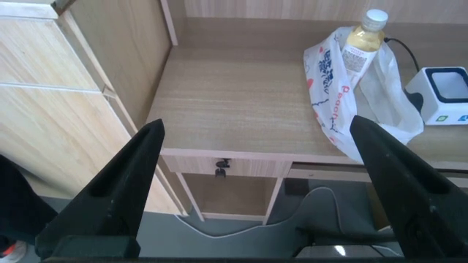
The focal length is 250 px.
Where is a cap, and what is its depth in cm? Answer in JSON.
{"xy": [376, 17], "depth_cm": 41.2}
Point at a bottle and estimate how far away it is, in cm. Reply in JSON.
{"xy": [364, 40], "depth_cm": 43.7}
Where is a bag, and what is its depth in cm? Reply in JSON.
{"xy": [377, 101], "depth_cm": 51.7}
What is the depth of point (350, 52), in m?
0.461
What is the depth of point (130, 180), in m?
0.091
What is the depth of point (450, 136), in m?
0.480
